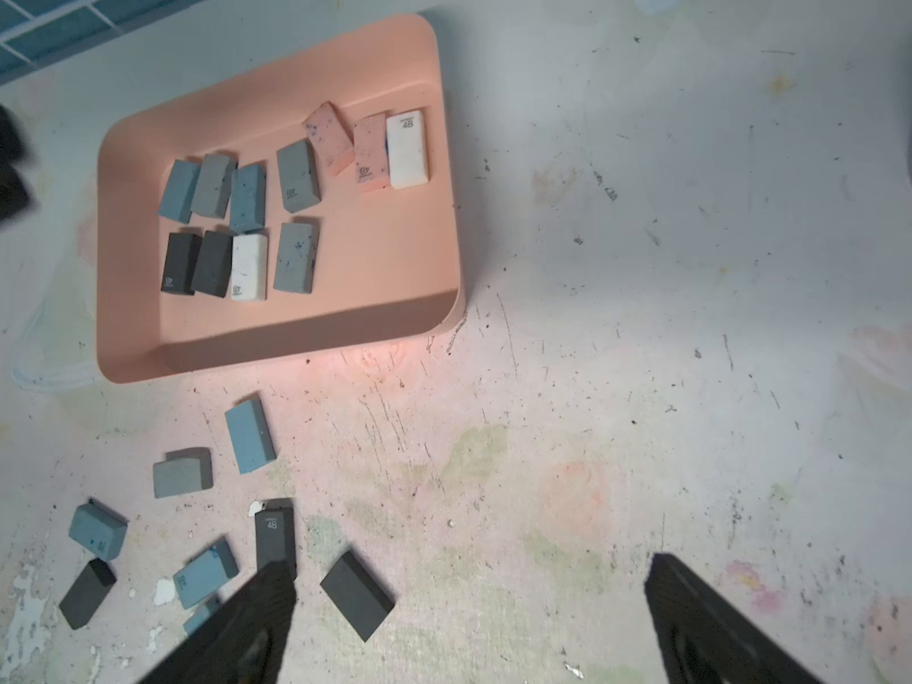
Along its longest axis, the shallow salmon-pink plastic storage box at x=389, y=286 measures 10.8 in.
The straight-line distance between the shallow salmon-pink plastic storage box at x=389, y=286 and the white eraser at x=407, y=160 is 3.2 in.
